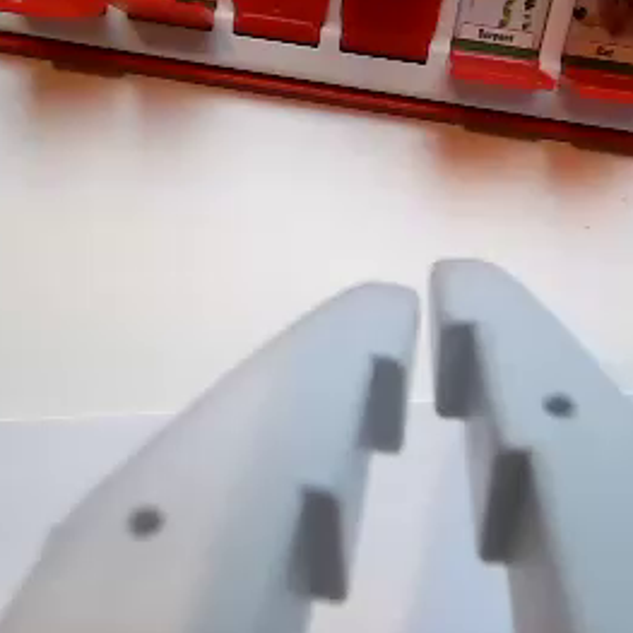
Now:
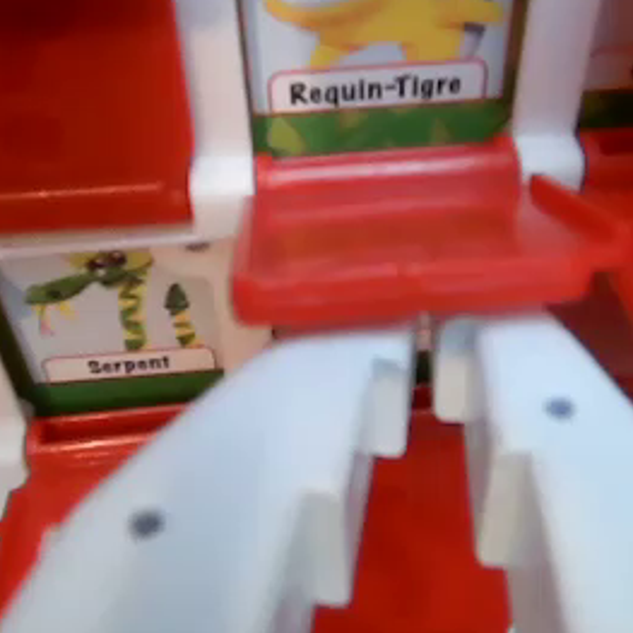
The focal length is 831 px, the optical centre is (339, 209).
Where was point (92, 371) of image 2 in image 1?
[478, 36]
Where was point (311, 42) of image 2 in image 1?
out of view
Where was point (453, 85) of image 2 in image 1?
out of view
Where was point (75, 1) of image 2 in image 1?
out of view
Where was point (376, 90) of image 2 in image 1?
out of view
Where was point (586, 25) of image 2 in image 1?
out of view
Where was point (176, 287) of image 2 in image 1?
out of view
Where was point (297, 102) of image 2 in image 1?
out of view
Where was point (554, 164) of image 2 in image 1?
out of view
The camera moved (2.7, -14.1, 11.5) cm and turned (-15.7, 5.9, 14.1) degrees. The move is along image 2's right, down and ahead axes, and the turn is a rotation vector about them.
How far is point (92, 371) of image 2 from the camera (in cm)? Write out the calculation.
Same point in image 1: (478, 36)
Lens distortion: small
With the camera's turn undone = (478, 36) rotated by (15.7, -5.9, -14.1) degrees = (321, -240)
Shift in y = -240 - 371 = -611 px
Pixels from centre = -240 - 209 = -449 px
Depth = (focal length * move down - pixels from centre * move ahead) / shift = (831 * (-14.1) - (-449) * 11.5) / (-611) = (-11717.1 - (-5163.5)) / (-611) = -6553.6 / (-611) = 10.7 cm
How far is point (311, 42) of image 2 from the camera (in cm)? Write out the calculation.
Same point in image 1: out of view, so can't triangulate
Depth by eye: about 7.8 cm
